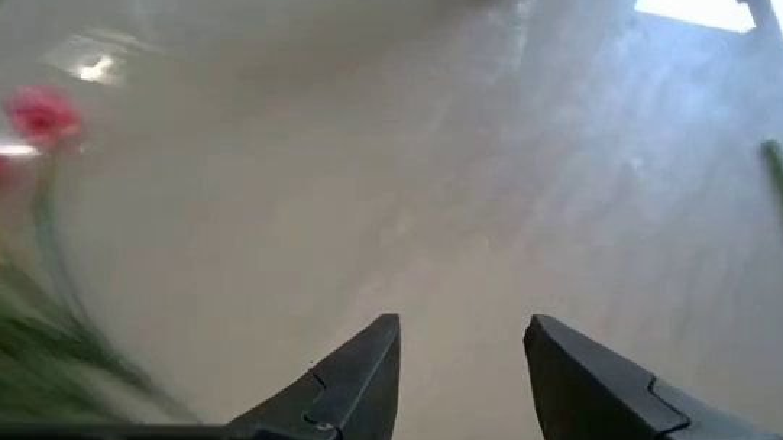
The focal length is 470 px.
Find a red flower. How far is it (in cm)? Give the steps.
Location: (39, 110)
Edges: (20, 133), (63, 96)
Size in pixels = sqrt((63 - 20)**2 + (133 - 96)**2) = 57 px
True size ~ 3.2 cm
Depth = focal length * true size / size in pixels = 470 * 3.2 / 57 = 26.4 cm
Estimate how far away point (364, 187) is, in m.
0.237
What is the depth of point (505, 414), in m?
0.178
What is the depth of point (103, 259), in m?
0.216
